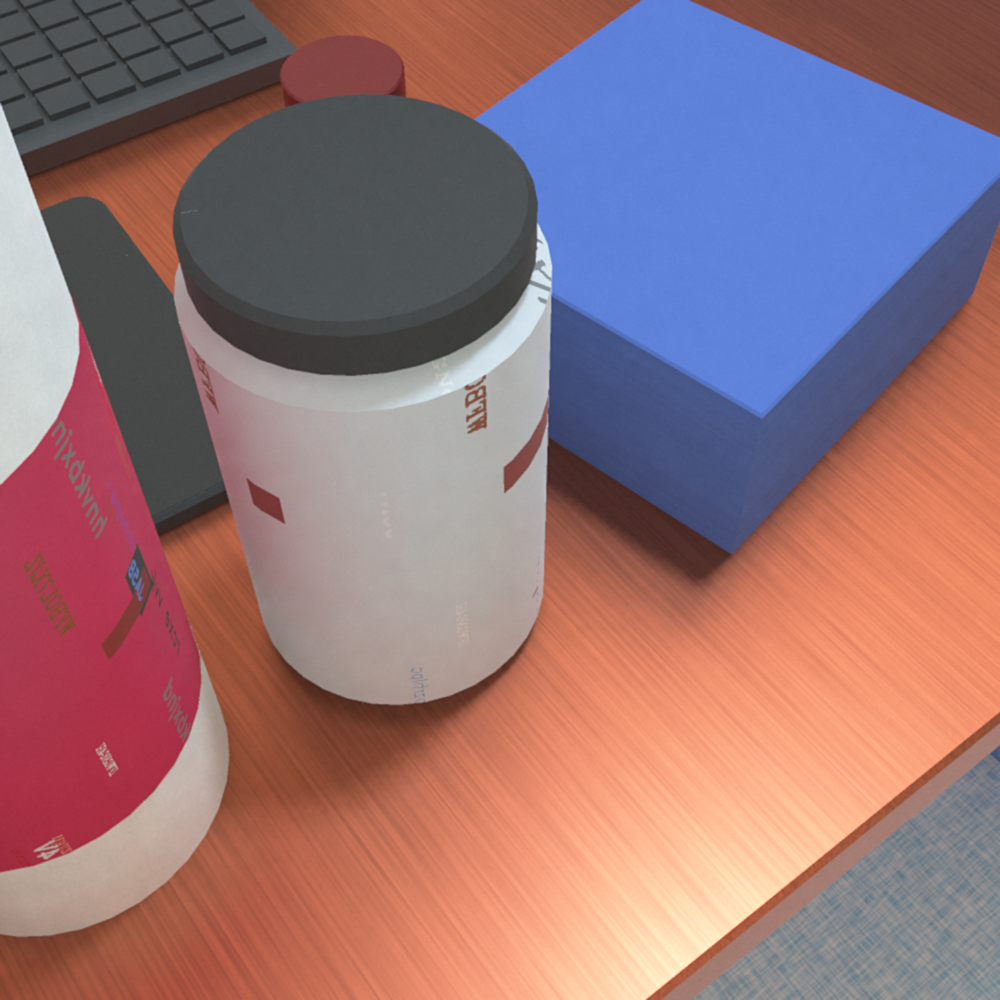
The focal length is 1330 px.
Please estimate how far the jar @ (375, 385) lies from the box @ (736, 252). Answer in millimetres. Number only. 160
For the spot at pixel (833, 426) and the jar @ (375, 385), whose distance to the camera is larger? spot at pixel (833, 426)
Say which is more distant from the camera: the box @ (736, 252) or the spot at pixel (37, 927). box @ (736, 252)
